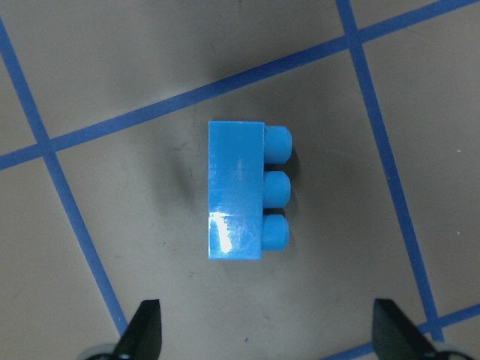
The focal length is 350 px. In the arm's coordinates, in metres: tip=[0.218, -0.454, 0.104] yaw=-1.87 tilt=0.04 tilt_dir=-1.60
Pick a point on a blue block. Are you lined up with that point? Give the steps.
Blue block: at (242, 189)
Where the gripper would land: (256, 253)
Offset right in the image ≈ -0.008 m
Offset up in the image ≈ 0.044 m
Image right, in the arm's axes = (cos(yaw), sin(yaw)) = (cos(-1.87), sin(-1.87)) = (-0.295, -0.956)
Image up, in the arm's axes = (-sin(yaw), cos(yaw)) = (0.956, -0.295)
Move = offset right * image right + offset up * image up = -0.008 * (-0.295, -0.956) + 0.044 * (0.956, -0.295) = (0.044, -0.005) m
Goal = tip + move = (0.218, -0.454) + (0.044, -0.005) = (0.262, -0.459) m
Distance to move = sqrt(0.044^2 + (-0.005)^2) = 0.044 m
Lined up (within 0.02 m)? 0.044 >= 0.02, so no
